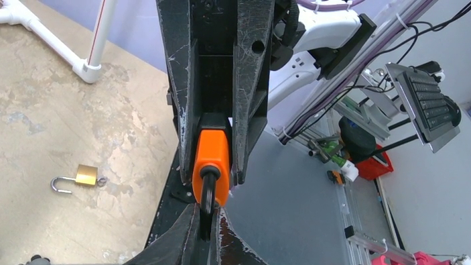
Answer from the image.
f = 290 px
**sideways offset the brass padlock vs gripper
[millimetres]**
219 millimetres left

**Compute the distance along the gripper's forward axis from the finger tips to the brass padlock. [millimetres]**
223 millimetres

